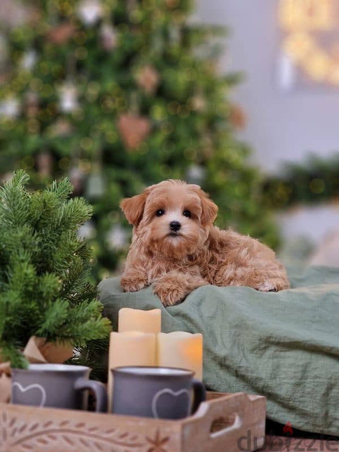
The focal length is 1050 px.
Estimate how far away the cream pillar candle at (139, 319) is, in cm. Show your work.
Edge pixels: (118, 320), (161, 321)
True span ≈ 6.0 cm
Span in pixels = √((161 - 118)² + (321 - 320)²) = 43 px
Depth = focal length · true span / span in pixels = 1050 · 6.0 / 43 = 146.5 cm
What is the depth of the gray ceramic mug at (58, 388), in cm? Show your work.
Edge pixels: (11, 383), (106, 391)
True span ≈ 12.1 cm
Span in pixels = √((106 - 11)² + (391 - 383)²) = 95 px
Depth = focal length · true span / span in pixels = 1050 · 12.1 / 95 = 133.7 cm
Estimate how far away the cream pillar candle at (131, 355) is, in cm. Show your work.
Edge pixels: (113, 331), (110, 412)
True span ≈ 10.6 cm
Span in pixels = √((113 - 110)² + (412 - 331)²) = 81 px
Depth = focal length · true span / span in pixels = 1050 · 10.6 / 81 = 137.4 cm
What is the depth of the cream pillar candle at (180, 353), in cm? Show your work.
Edge pixels: (199, 333), (200, 380)
True span ≈ 6.3 cm
Span in pixels = √((200 - 199)² + (380 - 333)²) = 47 px
Depth = focal length · true span / span in pixels = 1050 · 6.3 / 47 = 140.7 cm
